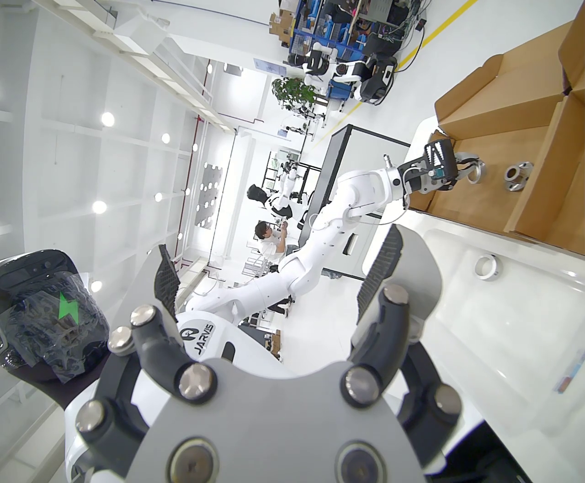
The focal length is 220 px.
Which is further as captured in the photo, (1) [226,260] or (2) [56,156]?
(1) [226,260]

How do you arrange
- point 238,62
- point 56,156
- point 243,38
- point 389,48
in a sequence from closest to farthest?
point 56,156
point 389,48
point 243,38
point 238,62

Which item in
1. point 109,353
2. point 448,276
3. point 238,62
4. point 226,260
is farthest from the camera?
point 226,260

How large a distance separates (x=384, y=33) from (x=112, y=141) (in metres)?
4.522

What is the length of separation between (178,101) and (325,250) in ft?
18.932

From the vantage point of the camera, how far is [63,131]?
268.2 cm

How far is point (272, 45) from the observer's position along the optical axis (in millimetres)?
3370

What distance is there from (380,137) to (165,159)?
16.815 ft

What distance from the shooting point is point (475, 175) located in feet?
1.465

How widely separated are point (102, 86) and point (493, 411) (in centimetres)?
476.5

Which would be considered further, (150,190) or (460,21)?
(150,190)

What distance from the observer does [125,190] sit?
400.0 centimetres

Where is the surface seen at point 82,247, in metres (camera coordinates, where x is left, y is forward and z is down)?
(3.120, 3.366, 0.145)

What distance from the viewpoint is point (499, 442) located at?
28.4 centimetres

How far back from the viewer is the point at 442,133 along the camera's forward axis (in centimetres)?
55.7

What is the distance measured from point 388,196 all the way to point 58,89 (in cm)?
398.8

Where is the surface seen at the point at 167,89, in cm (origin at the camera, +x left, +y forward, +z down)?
(220.3, 410.9, -286.4)

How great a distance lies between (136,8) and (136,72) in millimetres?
1021

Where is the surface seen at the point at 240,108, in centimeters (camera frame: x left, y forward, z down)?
(110.9, 585.4, -350.3)

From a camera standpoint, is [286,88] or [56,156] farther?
[286,88]

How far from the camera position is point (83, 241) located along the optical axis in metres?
3.361

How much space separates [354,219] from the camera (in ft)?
1.699

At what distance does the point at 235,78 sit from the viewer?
560.5 centimetres
